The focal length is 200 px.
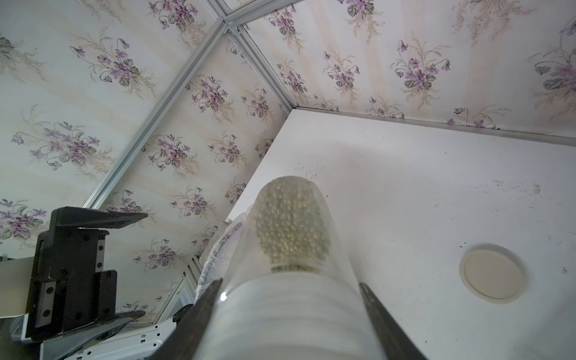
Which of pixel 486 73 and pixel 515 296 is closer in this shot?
pixel 515 296

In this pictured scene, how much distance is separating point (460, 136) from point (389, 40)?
270mm

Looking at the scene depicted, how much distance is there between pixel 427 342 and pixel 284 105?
2.774ft

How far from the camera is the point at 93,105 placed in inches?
20.29

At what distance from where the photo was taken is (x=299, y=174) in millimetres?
706

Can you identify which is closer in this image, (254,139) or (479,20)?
(479,20)

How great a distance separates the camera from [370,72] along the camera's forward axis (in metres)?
0.557

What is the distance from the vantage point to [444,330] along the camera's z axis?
359 millimetres

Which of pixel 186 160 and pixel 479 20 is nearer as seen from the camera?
pixel 479 20

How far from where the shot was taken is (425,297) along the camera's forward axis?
0.392 m

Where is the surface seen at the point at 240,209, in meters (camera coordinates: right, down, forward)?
(-0.194, 0.113, 0.795)

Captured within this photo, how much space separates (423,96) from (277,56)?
477 mm

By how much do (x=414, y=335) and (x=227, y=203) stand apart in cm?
72.5

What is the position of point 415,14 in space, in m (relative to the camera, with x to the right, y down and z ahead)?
(0.248, -0.301, 0.397)

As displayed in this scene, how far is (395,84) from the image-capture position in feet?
1.782

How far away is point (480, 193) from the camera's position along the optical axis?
0.416 metres

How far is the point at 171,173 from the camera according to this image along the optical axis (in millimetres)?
691

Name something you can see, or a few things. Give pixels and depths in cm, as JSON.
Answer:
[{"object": "tan lid", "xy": [492, 273], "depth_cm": 35.3}]
